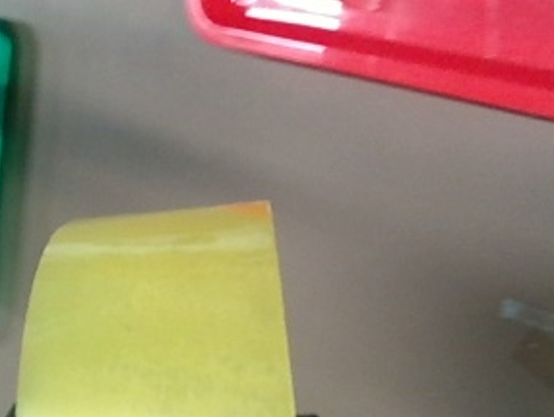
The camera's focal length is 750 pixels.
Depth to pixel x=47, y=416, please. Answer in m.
0.139
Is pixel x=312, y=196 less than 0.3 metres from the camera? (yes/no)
no
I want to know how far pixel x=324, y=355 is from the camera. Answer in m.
0.526
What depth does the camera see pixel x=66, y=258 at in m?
0.161
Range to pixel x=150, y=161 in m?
0.619
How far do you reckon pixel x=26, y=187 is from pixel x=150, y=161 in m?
0.179
